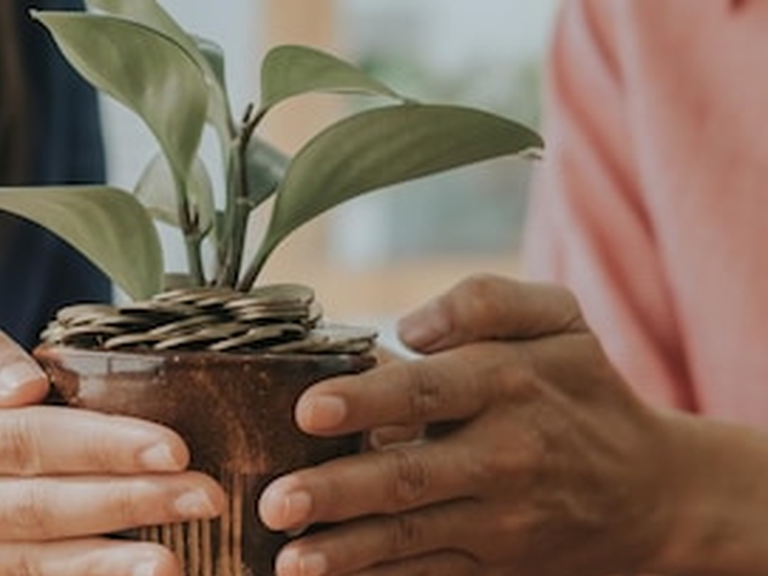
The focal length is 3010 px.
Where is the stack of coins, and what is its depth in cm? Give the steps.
Position in the image: (211, 324)
Edge pixels: (46, 327), (375, 333)
Span in pixels = √((375 - 46)² + (333 - 327)²) = 329 px
Real span ≈ 11.1 cm
Depth = focal length · real span / span in pixels = 3010 · 11.1 / 329 = 101.6 cm
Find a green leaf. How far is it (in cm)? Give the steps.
Position in the image: (384, 160)
Edge pixels: (276, 200), (525, 126)
Span in pixels = √((525 - 276)² + (200 - 126)²) = 260 px
Real span ≈ 9.0 cm
Depth = focal length · real span / span in pixels = 3010 · 9.0 / 260 = 104.2 cm
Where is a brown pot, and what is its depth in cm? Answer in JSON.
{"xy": [233, 458], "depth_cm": 101.6}
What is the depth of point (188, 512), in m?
1.010
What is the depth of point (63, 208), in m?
1.026
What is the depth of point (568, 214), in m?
1.437
